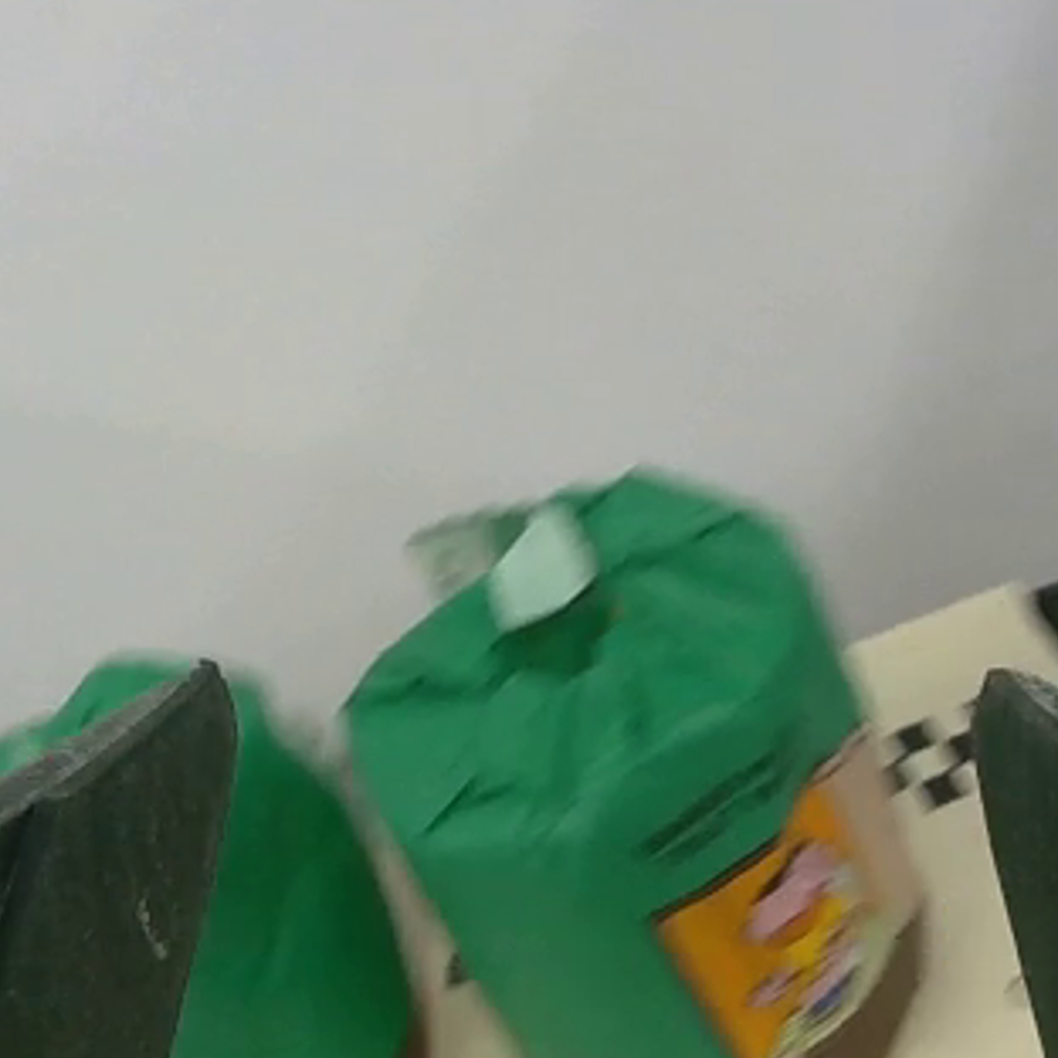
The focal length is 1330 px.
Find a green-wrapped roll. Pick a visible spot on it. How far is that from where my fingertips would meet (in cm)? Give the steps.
Where the fingertips would meet: at (600, 707), depth ≈ 14.9 cm
Green-wrapped roll: at (618, 764), depth ≈ 24.7 cm
Forward = object depth − fingertip depth = 24.7 − 14.9 = 9.8 cm
Right of the fingertips ≈ 0.2 cm
Down from the fingertips ≈ 2.4 cm
Total distance = √(forward² + right² + down²) = √(9.8² + 0.2² + 2.4²) = 10.1 cm
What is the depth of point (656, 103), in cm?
51.9
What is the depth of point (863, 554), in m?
0.607
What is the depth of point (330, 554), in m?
0.602
